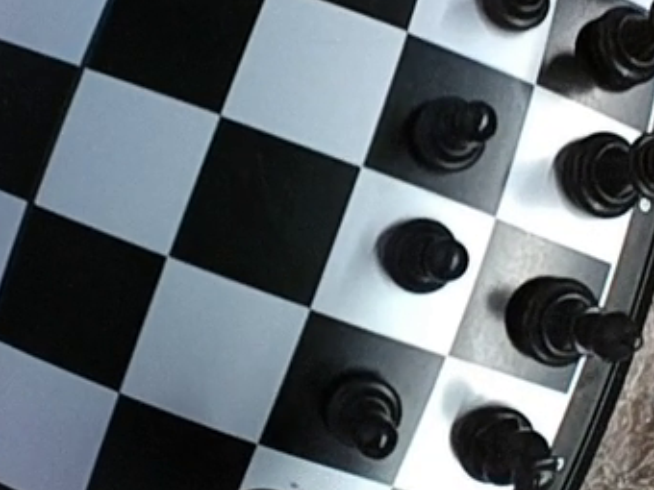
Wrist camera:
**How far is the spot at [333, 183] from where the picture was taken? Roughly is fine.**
Maybe 5 in.

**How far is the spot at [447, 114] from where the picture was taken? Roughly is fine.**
Maybe 5 in.

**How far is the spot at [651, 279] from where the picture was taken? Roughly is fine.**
Maybe 6 in.

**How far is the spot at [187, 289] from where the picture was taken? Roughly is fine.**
Maybe 5 in.

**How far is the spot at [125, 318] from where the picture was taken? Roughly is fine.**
Maybe 5 in.

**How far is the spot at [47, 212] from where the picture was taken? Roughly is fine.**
Maybe 5 in.

